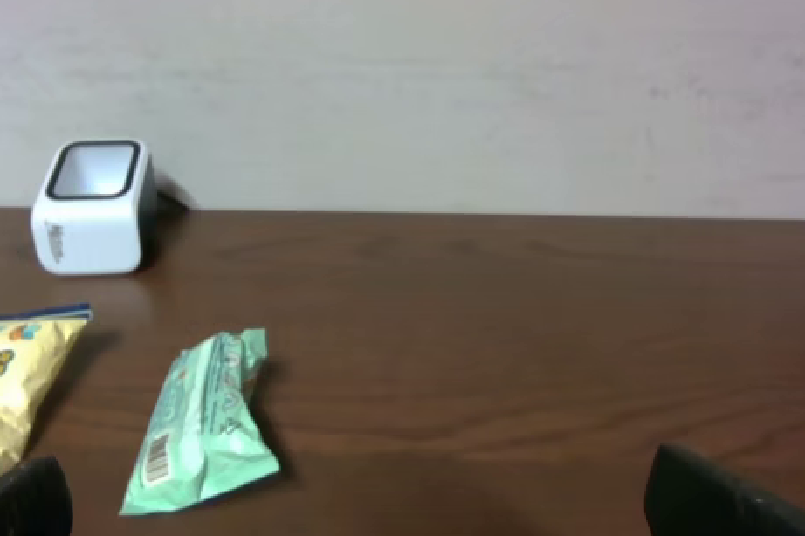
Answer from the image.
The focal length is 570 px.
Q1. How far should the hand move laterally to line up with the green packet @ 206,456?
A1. Left by 0.070 m

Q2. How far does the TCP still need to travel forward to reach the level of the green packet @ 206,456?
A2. 0.149 m

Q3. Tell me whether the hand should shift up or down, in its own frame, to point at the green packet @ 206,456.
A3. Down

